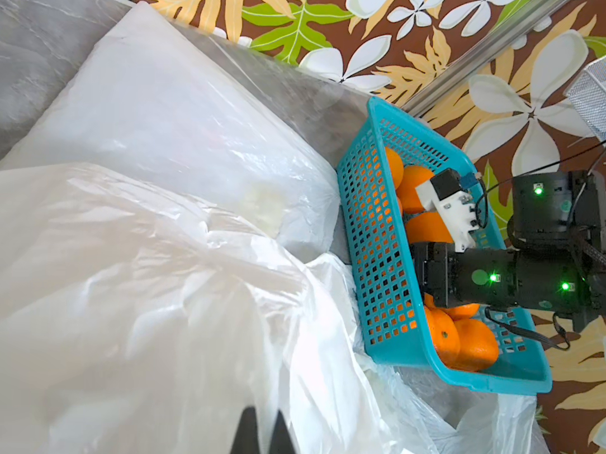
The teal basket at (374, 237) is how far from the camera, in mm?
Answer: 465 mm
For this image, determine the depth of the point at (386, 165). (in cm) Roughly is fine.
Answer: 47 cm
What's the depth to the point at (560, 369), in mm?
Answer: 696 mm
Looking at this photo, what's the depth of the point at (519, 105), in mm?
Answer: 762 mm
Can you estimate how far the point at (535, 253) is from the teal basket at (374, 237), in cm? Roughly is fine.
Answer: 16 cm
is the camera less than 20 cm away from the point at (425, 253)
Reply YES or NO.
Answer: NO
